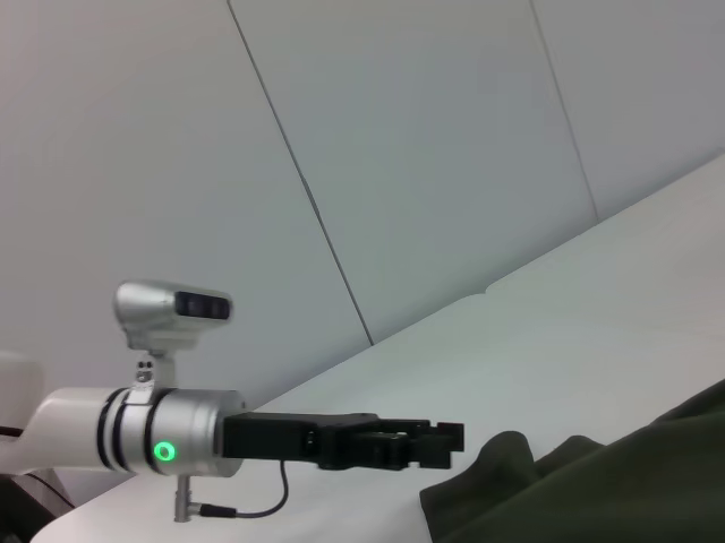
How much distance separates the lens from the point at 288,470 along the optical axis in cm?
66.5

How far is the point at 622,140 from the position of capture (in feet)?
3.329

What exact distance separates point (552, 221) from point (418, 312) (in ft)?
0.799

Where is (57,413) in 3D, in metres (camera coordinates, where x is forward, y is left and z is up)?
(0.448, 0.201, -0.090)

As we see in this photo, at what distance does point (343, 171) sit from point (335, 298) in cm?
16.7

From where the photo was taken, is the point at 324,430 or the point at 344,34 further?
the point at 344,34

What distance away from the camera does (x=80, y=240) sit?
792mm

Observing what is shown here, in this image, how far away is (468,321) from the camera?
0.824 metres

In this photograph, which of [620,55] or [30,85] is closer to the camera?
[30,85]

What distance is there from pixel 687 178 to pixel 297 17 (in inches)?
23.71

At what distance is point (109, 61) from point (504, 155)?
1.698 feet

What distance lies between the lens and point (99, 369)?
0.821 m

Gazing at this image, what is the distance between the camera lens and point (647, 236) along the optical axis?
0.839 m

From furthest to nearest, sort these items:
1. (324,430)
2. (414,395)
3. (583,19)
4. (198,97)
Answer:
1. (583,19)
2. (198,97)
3. (414,395)
4. (324,430)

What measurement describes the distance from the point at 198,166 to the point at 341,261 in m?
0.217

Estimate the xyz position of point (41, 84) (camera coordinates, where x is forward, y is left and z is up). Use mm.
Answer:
(751, 354, 207)

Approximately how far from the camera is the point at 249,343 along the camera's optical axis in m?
0.878

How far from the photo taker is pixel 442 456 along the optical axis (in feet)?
1.420

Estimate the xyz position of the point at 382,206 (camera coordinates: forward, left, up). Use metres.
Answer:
(0.909, -0.018, 0.091)

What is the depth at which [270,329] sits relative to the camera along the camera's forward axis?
0.884 meters

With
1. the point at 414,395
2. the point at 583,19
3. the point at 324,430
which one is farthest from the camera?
the point at 583,19

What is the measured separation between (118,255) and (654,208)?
69.3 cm
